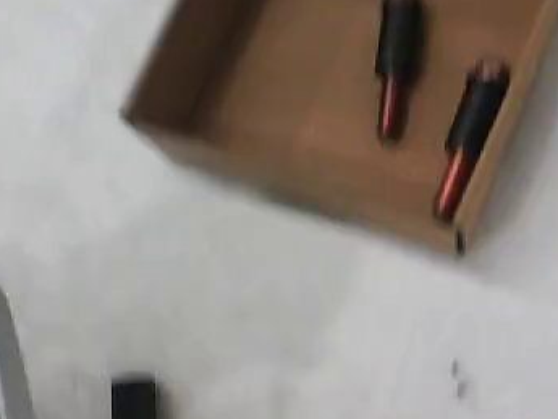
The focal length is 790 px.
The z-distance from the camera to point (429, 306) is 11.4 in.
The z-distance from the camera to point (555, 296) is 11.0 in.
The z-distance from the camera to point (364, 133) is 12.1 in.
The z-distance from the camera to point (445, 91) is 12.0 in.
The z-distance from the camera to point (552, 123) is 11.4 in.
